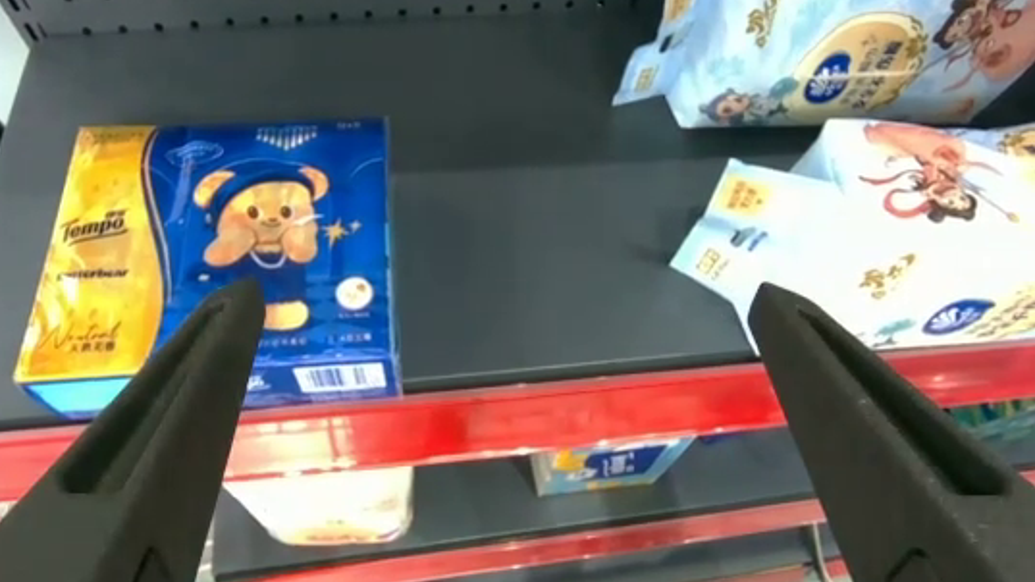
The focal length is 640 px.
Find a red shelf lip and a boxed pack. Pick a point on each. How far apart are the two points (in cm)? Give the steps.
Red shelf lip: pixel (517, 419), depth ~ 32.8 cm
Boxed pack: pixel (201, 207), depth ~ 31.1 cm
Offset in the image plane ~ 18.9 cm
Depth offset = 32.8 - 31.1 = 1.7 cm
Total distance = sqrt(offset in the image plane**2 + depth offset**2) = sqrt(18.9**2 + 1.7**2) = 19.0 cm
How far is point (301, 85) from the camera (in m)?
0.437
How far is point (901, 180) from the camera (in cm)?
26.7
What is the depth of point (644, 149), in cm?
41.1
